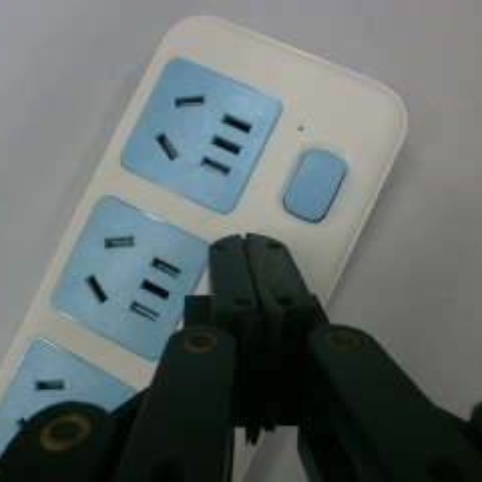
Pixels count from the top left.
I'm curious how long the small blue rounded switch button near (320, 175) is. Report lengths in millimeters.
18 mm
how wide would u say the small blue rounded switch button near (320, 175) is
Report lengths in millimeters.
11 mm
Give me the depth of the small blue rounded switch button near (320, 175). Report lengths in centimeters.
11.2 cm
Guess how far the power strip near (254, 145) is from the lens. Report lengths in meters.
0.116 m
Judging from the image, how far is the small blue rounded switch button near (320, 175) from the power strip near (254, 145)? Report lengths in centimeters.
1.9 cm
